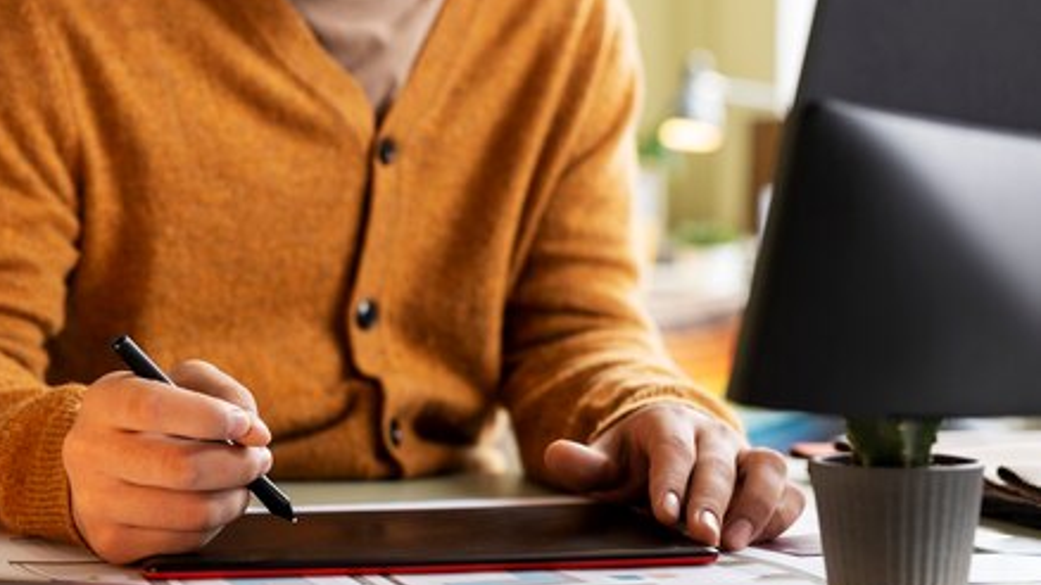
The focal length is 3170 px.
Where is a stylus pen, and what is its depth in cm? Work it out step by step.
Position in the image: (160, 376)
Edges: (117, 336), (295, 519)
Size in pixels = √((295 - 117)² + (519 - 336)²) = 255 px
Real size ≈ 14.5 cm
Depth = focal length × real size / size in pixels = 3170 × 14.5 / 255 = 180.3 cm
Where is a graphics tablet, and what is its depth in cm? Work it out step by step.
Position in the image: (436, 541)
Edges: (141, 564), (711, 550)
Size in pixels = √((711 - 141)² + (564 - 550)²) = 570 px
Real size ≈ 32.0 cm
Depth = focal length × real size / size in pixels = 3170 × 32.0 / 570 = 178.0 cm
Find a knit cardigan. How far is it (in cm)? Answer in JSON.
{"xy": [269, 208], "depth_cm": 239.0}
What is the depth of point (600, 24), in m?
2.528
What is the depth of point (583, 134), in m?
2.492
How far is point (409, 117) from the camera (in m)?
2.417
